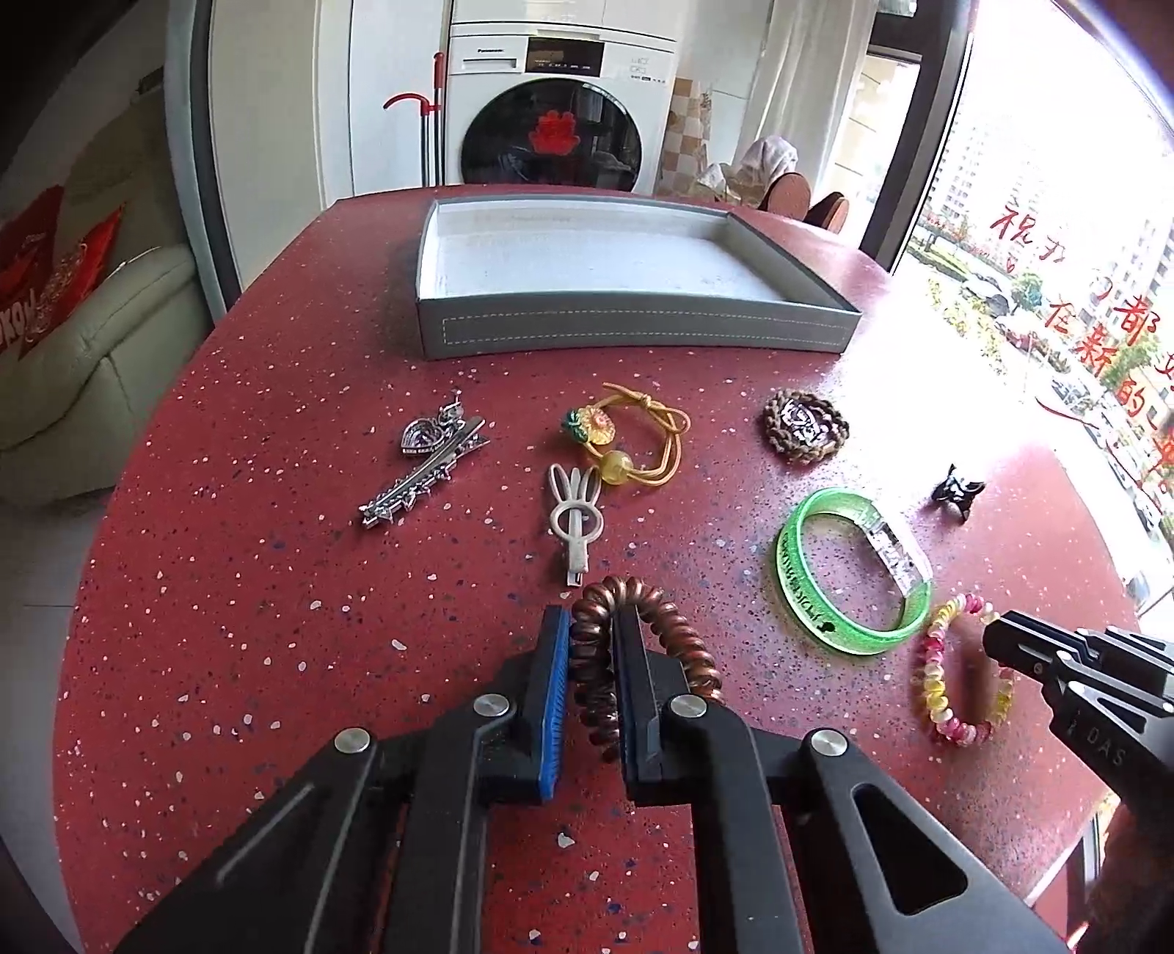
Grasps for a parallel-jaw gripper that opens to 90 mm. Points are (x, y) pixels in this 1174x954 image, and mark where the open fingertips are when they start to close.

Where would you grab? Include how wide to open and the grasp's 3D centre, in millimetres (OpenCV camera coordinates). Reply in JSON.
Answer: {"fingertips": [[790, 495], [916, 649]], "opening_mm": 90, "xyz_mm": [112, 29, 167]}

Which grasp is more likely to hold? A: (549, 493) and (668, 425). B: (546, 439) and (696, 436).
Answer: B

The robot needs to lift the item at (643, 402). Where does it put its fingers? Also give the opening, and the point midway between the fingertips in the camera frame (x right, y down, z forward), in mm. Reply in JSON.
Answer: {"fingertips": [[539, 409], [694, 512]], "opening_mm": 84, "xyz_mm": [8, -19, 190]}

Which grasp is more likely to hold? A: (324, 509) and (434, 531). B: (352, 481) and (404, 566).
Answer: B

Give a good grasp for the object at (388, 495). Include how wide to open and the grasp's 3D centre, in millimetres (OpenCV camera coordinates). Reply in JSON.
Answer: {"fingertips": [[393, 417], [500, 476]], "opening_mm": 63, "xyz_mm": [-63, -24, 183]}

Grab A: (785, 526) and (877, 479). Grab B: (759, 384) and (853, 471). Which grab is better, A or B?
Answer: B

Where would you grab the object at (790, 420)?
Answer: [[734, 396], [871, 460]]

